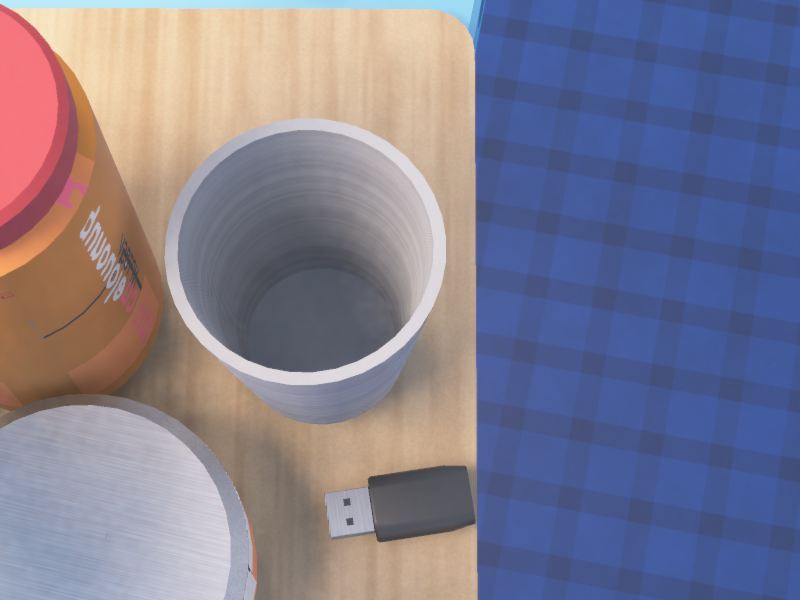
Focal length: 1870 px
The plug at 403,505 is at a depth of forty-nine centimetres.
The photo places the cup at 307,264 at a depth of fifty-one centimetres.
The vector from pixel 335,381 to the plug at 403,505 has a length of seven centimetres.
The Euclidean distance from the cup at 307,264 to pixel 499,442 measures sixty-eight centimetres.
